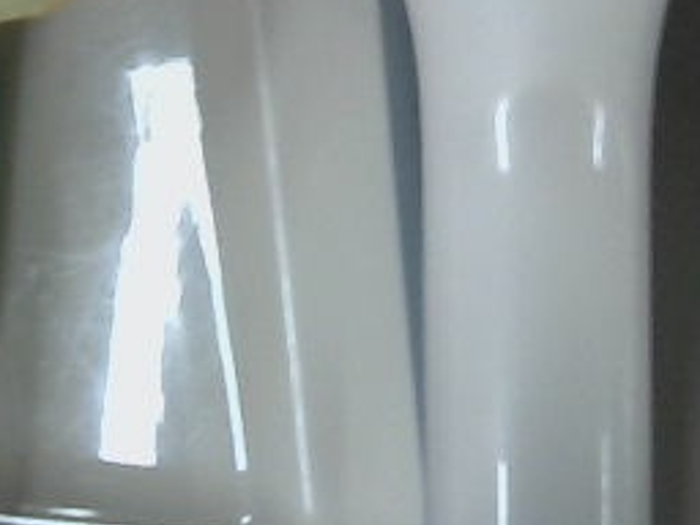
- In terms of distance from the camera, by what margin does the spot at [1, 165] exceed the spot at [471, 381]? Measure in cm.
- approx. 6.1cm
- In terms of distance from the camera, by what margin does the spot at [395, 334] exceed the white brush handle at [540, 162]? Measure in cm.
- approx. 6.4cm
- In terms of distance from the camera, by what margin does the spot at [105, 36] exceed the spot at [488, 354]? Measure in cm.
- approx. 5.6cm
- In terms of distance from the camera, by what margin does the spot at [676, 375] exceed the spot at [526, 138]? Measure in cm.
- approx. 6.3cm
